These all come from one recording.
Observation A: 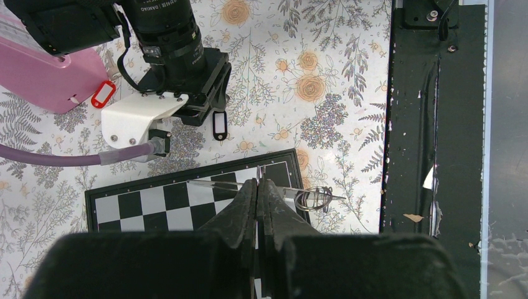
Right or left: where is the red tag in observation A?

left

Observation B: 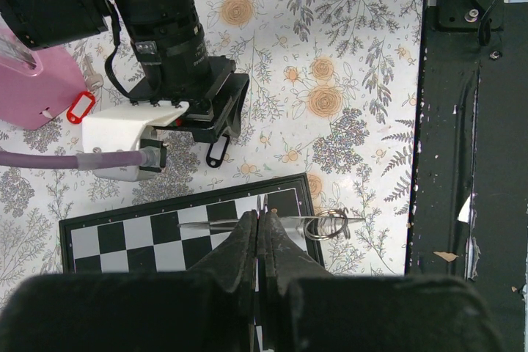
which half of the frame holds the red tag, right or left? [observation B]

left

